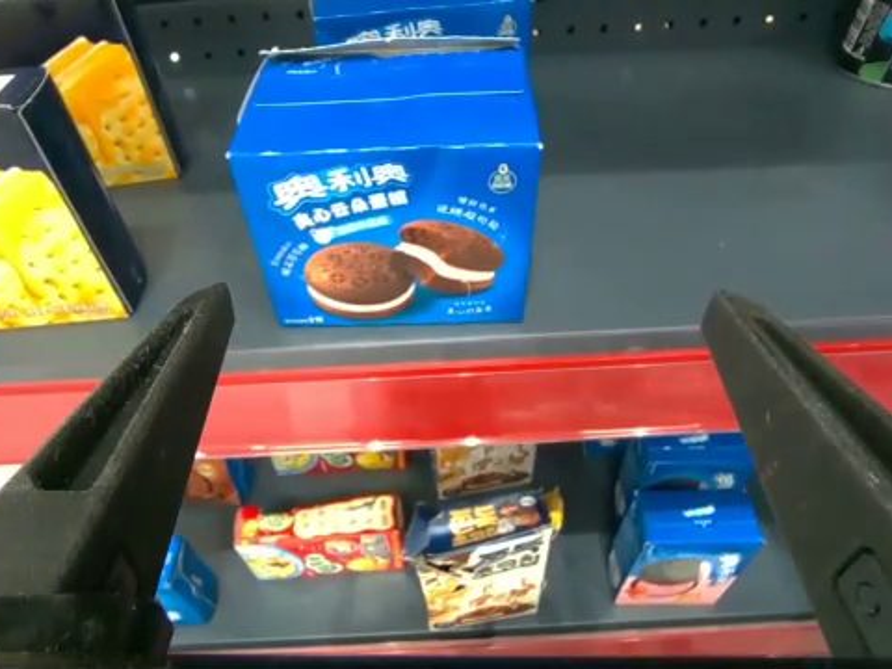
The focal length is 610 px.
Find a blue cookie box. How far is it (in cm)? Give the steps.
Position in the image: (402, 132)
Edges: (237, 185), (538, 179)
Apparent size = sqrt((538 - 237)**2 + (185 - 179)**2) = 301 px
Actual size ~ 11.3 cm
Depth = focal length * actual size / apparent size = 610 * 11.3 / 301 = 22.9 cm
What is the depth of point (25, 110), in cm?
22.3
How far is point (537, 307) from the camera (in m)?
0.282
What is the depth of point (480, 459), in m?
0.634
